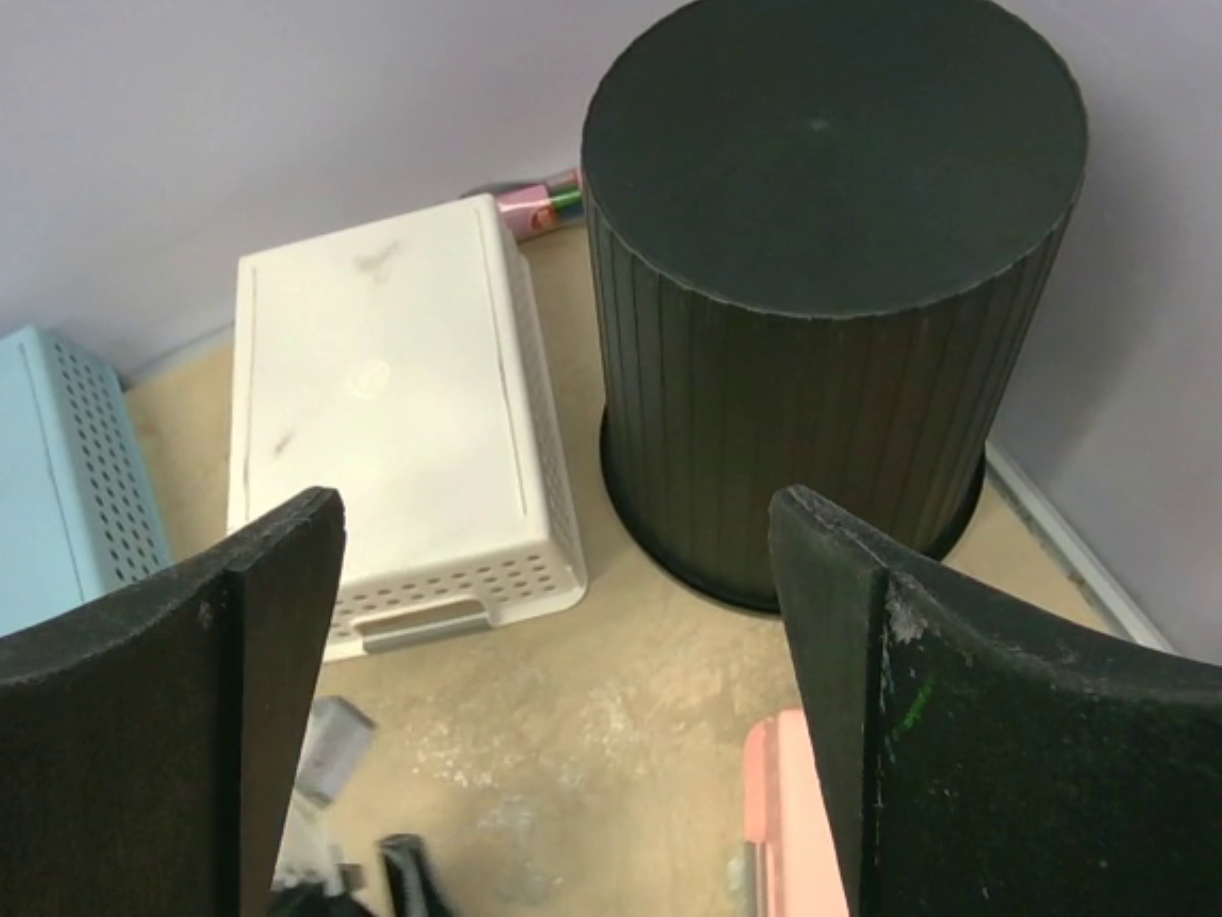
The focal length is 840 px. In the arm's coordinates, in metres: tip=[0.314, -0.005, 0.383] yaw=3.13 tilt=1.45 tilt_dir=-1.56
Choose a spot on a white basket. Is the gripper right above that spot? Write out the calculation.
White basket: at (393, 384)
Where the gripper would land: (686, 792)
Offset right in the image ≈ -0.158 m
Offset up in the image ≈ 0.224 m
Image right, in the arm's axes = (cos(yaw), sin(yaw)) = (cos(3.13), sin(3.13)) = (-1.000, 0.012)
Image up, in the arm's axes = (-sin(yaw), cos(yaw)) = (-0.012, -1.000)
Move = offset right · image right + offset up · image up = -0.158 · (-1.000, 0.012) + 0.224 · (-0.012, -1.000) = (0.155, -0.226) m
New position = tip + move = (0.314, -0.005) + (0.155, -0.226) = (0.469, -0.231) m
Distance to move = √(0.155² + (-0.226)²) = 0.274 m
Lined up (within 0.02 m)? 0.274 ≥ 0.02, so no
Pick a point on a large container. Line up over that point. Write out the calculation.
Large container: at (834, 158)
Where the gripper would land: (686, 792)
Offset right in the image ≈ 0.084 m
Offset up in the image ≈ 0.174 m
Image right, in the arm's axes = (cos(yaw), sin(yaw)) = (cos(3.13), sin(3.13)) = (-1.000, 0.012)
Image up, in the arm's axes = (-sin(yaw), cos(yaw)) = (-0.012, -1.000)
Move = offset right · image right + offset up · image up = 0.084 · (-1.000, 0.012) + 0.174 · (-0.012, -1.000) = (-0.086, -0.173) m
New position = tip + move = (0.314, -0.005) + (-0.086, -0.173) = (0.228, -0.178) m
Distance to move = √((-0.086)² + (-0.173)²) = 0.193 m
Lined up before moving (within 0.02 m)? 0.193 ≥ 0.02, so no
